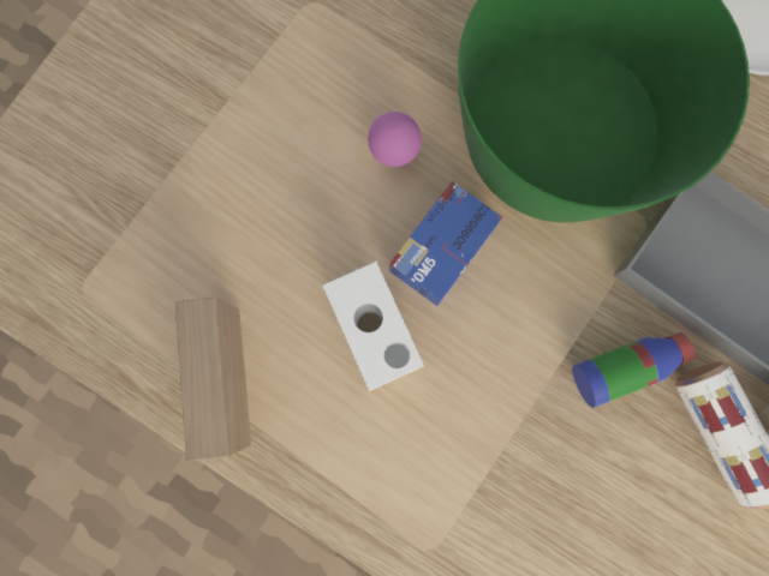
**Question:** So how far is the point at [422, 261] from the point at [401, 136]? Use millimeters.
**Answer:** 128 mm

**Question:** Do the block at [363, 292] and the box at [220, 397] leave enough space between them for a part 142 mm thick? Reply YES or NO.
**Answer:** NO

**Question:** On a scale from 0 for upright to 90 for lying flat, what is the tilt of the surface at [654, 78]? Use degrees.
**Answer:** 12 deg

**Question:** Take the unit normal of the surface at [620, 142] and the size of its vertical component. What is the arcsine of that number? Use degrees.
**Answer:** 90 deg

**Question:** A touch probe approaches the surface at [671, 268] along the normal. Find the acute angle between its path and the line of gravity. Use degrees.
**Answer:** 0 deg

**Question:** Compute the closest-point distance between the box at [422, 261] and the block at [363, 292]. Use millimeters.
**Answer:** 13 mm

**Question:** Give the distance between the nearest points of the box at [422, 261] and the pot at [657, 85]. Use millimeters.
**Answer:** 19 mm

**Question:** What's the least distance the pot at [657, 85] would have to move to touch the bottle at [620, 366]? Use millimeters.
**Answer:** 127 mm

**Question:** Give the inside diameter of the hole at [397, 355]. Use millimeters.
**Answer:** 25 mm

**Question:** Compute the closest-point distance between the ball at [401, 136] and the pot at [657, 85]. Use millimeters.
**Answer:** 44 mm

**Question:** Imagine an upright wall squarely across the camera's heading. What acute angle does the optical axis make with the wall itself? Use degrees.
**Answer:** 9 deg

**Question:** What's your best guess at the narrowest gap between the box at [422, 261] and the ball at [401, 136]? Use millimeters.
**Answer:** 49 mm

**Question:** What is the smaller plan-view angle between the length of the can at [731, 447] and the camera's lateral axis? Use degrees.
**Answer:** 65 deg

